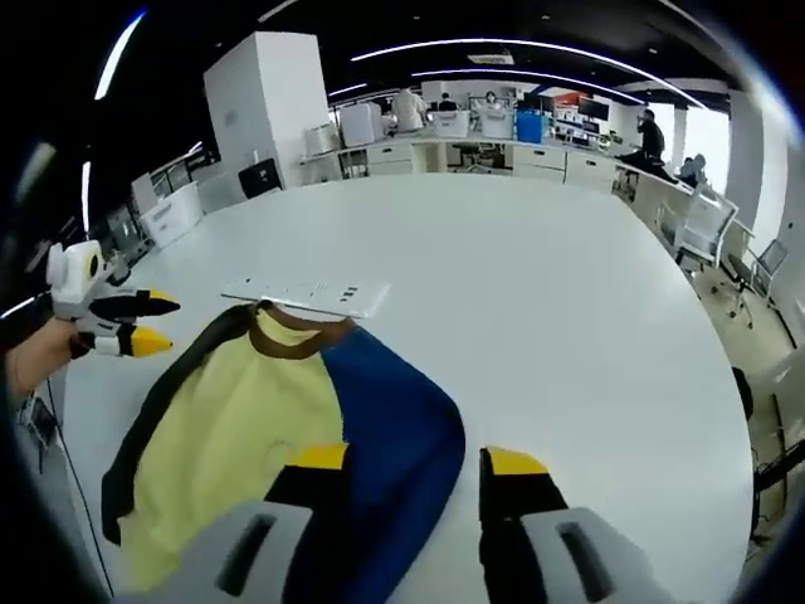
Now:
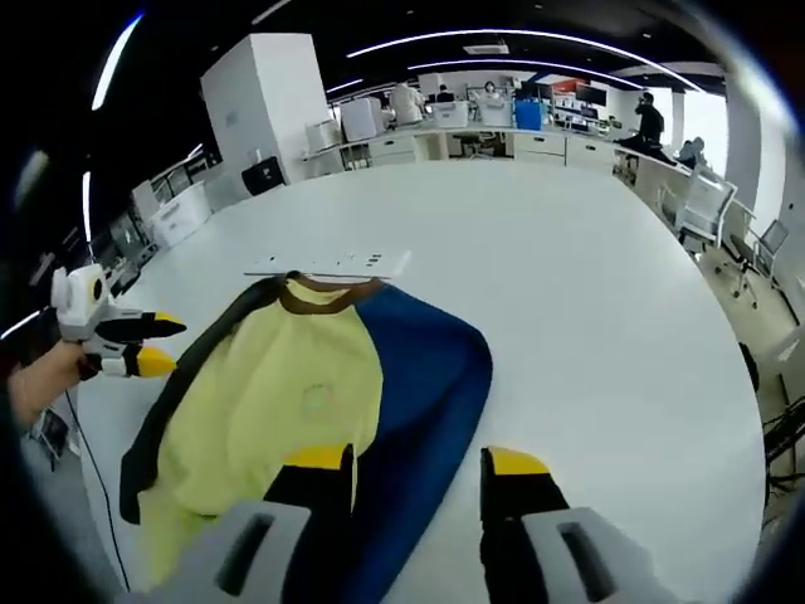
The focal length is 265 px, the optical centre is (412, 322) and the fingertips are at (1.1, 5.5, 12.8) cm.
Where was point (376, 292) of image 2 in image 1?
[346, 337]
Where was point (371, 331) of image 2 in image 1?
[337, 386]
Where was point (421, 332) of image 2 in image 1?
[390, 393]
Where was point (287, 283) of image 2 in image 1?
[258, 315]
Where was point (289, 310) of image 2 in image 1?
[257, 348]
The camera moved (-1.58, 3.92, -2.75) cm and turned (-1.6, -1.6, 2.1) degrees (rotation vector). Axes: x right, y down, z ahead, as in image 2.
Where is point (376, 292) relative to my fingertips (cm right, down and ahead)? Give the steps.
Match in image 1: (346, 337)
Lens distortion: small
With the camera's turn undone = (346, 337) rotated by (1.6, 1.6, -2.1) degrees = (354, 332)
Disparity in y = 332 - 292 = 40 px
Pixels from centre = 332 - 322 = 10 px
Depth = (focal length * move down - pixels from centre * move ahead) / disparity = (265 * 3.92 - 10 * (-2.75)) / 40 = (1038.8 - (-27.5)) / 40 = 1066.3 / 40 = 26.7 cm
Right of the camera = (x - centre x) * depth / focal length = (376 - 412) * 26.7 / 265 = -3.6 cm
Down from the camera = (y - centre y) * depth / focal length = (292 - 322) * 26.7 / 265 = -3.0 cm
From the fingertips = (right, down, depth) - fingertips = (-3.6, -3.0, 26.7) - (1.1, 5.5, 12.8) = (-4.7, -8.5, 13.9) cm
If I closed now, would that point be between the fingertips? no
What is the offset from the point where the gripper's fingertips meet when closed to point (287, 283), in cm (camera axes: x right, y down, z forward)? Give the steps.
Match in image 1: (258, 315)
Lens distortion: too large to triangulate
Estimated depth ≈ 30.0 cm
Right of the camera ≈ -15.6 cm
Down from the camera ≈ -4.9 cm
From the fingertips = (right, down, depth) - fingertips = (-15.6, -4.9, 30.0) - (1.1, 5.5, 12.8) = (-16.7, -10.4, 17.2) cm
If I closed now, would that point be between the fingertips? no
